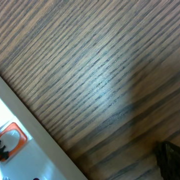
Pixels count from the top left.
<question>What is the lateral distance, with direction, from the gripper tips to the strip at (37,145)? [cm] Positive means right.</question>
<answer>-2.8</answer>
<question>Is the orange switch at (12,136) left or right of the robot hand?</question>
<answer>left</answer>
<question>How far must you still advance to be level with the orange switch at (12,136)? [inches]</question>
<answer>0.4</answer>
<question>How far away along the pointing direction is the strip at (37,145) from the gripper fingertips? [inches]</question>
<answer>0.3</answer>
